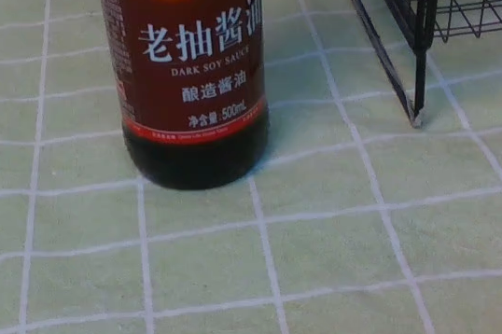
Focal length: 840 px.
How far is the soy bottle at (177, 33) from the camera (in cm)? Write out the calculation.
True size: about 5.9 cm
Edges: (107, 37), (262, 30)
Size in pixels = sqrt((262 - 107)^2 + (37 - 30)^2) = 155 px
Depth = focal length * true size / size in pixels = 840 * 5.9 / 155 = 32.0 cm
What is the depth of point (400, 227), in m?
0.327
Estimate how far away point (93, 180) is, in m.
0.374
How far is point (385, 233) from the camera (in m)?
0.326
